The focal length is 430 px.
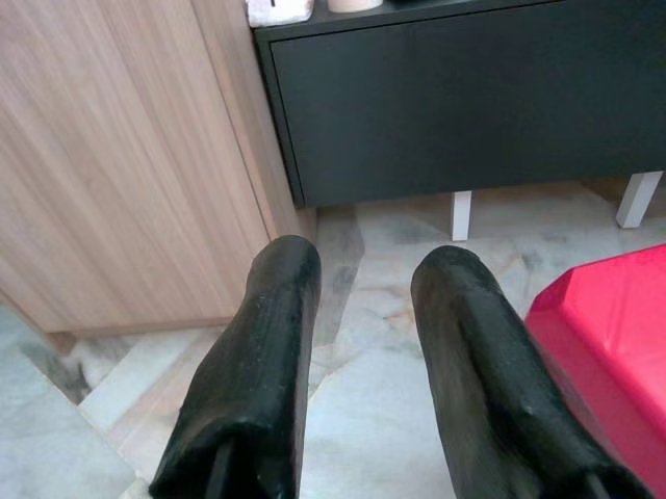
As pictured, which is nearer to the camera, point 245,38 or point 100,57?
point 100,57

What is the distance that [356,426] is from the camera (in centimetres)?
74.7

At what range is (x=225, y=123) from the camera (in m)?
0.565

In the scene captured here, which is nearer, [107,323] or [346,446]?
[346,446]

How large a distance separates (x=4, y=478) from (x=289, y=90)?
33.65 inches

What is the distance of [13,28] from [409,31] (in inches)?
20.37

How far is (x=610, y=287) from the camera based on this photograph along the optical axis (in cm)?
35.2

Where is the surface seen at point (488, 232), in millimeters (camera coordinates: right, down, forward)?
(385, -43, 1075)

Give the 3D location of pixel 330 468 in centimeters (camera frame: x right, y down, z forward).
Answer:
(-1.1, 36.3, 69.7)

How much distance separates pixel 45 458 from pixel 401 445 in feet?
2.138

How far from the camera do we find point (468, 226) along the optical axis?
3.610ft

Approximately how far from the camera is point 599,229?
1030 mm

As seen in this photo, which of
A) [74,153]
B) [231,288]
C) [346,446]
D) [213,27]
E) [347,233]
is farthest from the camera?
[347,233]

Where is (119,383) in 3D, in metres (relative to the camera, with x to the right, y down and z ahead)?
(-0.453, 0.278, 0.873)

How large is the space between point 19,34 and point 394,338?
2.491 ft

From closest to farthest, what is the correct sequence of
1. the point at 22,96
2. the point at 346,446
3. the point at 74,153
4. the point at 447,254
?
the point at 447,254
the point at 22,96
the point at 74,153
the point at 346,446

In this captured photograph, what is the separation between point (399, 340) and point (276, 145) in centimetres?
45.7

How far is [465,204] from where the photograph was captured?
0.972m

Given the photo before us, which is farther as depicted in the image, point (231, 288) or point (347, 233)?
point (347, 233)

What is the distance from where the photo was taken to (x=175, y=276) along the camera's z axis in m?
0.772

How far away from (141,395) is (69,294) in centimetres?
24.3

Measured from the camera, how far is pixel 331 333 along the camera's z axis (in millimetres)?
905

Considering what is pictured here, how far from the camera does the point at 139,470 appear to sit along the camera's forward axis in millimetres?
736
